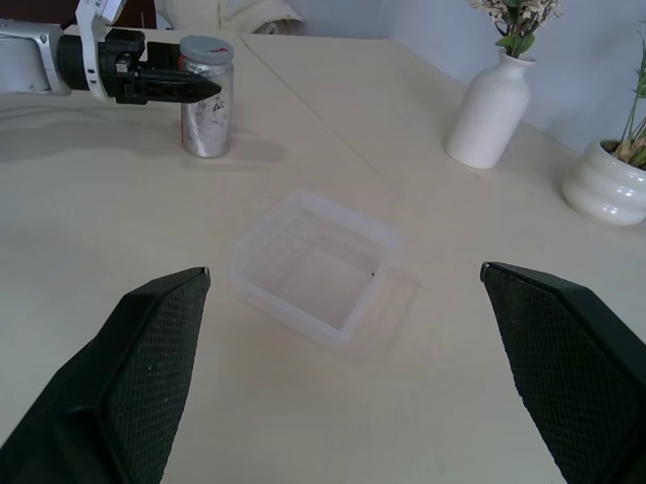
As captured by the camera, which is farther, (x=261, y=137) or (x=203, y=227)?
(x=261, y=137)

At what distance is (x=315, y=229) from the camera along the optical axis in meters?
0.379

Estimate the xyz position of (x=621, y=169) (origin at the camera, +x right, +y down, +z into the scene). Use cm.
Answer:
(34.8, -8.5, 46.7)

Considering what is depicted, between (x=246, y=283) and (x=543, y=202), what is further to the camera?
(x=543, y=202)

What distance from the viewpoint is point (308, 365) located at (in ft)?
0.898

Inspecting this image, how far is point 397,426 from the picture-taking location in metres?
0.255

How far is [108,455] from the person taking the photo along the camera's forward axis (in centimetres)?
5.7

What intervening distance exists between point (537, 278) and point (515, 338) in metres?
0.015

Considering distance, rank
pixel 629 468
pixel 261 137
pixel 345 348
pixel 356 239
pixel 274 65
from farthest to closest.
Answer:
pixel 274 65 > pixel 261 137 > pixel 356 239 > pixel 345 348 > pixel 629 468

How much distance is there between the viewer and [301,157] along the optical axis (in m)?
0.476

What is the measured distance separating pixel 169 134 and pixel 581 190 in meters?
0.507

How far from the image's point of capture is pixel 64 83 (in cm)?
36.0

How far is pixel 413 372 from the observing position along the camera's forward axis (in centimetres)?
28.7

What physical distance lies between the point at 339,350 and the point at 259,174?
0.732 feet

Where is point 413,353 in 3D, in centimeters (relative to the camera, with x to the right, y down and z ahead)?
(6.8, 8.3, 30.0)

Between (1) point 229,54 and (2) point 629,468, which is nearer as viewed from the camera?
(2) point 629,468

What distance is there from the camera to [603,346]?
6.3 centimetres

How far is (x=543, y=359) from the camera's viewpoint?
7.7 centimetres

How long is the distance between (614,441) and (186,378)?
2.99 inches

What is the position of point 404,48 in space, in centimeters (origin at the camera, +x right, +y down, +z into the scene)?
(19.0, -45.2, 93.0)

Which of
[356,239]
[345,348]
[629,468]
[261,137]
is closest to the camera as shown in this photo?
[629,468]
